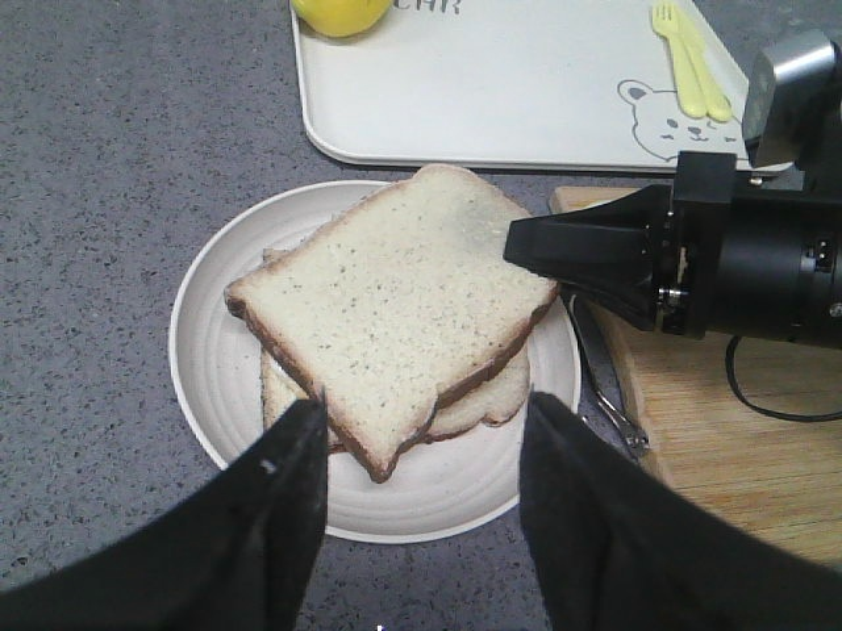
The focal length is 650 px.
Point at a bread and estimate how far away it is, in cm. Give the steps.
Position in the image: (399, 308)
Edges: (339, 216), (480, 381)
Apparent size = √((480 − 339)² + (381 − 216)²) = 217 px
Real size ≈ 11.0 cm
Distance = focal length × real size / apparent size = 650 × 11.0 / 217 = 32.9 cm
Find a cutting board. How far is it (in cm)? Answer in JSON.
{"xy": [767, 473], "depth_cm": 32.5}
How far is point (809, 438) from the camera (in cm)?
34.4
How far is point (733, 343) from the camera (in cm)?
36.6
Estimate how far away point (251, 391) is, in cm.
30.6
